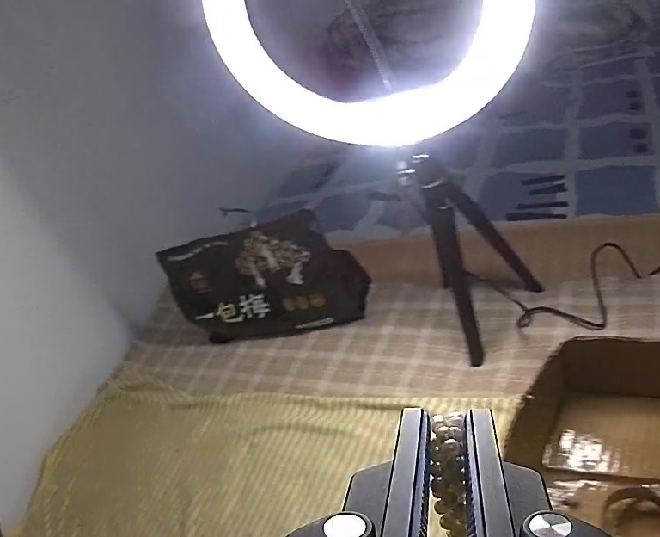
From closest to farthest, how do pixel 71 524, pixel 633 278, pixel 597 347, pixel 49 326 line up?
pixel 597 347 → pixel 633 278 → pixel 71 524 → pixel 49 326

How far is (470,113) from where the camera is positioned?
38.9cm

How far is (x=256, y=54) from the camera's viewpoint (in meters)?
0.42

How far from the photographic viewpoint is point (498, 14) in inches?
12.74

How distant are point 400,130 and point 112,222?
1.773 feet

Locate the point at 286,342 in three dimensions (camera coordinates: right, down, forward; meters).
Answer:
(-0.054, 0.088, 0.638)

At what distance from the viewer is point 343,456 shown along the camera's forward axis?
18.29 inches

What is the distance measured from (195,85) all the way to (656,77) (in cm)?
87.6

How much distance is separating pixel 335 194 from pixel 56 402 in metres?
0.58

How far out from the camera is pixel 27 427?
2.071ft

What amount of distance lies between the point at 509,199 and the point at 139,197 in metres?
0.58

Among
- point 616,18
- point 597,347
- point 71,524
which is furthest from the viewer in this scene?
point 616,18

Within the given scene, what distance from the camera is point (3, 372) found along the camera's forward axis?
0.61 metres

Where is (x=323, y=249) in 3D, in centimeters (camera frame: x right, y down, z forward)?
(-0.7, -2.1, 57.0)

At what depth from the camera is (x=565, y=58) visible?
1.00m

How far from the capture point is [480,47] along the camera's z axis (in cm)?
34.8

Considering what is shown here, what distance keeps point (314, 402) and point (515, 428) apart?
241mm

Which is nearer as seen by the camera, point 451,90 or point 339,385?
point 451,90

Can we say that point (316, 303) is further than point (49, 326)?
No

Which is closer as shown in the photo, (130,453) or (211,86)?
(130,453)

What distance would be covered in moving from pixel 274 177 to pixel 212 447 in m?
0.68

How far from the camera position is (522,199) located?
2.259ft

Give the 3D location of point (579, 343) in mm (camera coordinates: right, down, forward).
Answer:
(190, 58, 371)
